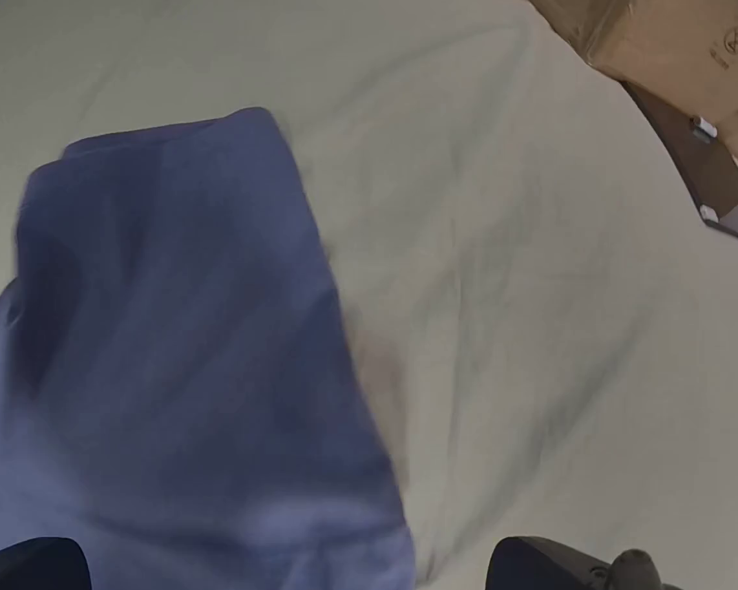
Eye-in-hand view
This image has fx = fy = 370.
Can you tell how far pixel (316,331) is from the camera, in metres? 0.142m
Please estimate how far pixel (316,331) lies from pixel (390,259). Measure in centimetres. 4.5cm
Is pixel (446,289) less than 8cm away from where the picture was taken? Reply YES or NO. NO
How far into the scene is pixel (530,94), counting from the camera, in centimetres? 22.6cm
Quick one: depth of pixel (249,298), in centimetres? 14.2cm
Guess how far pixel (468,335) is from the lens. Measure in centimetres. 15.4cm
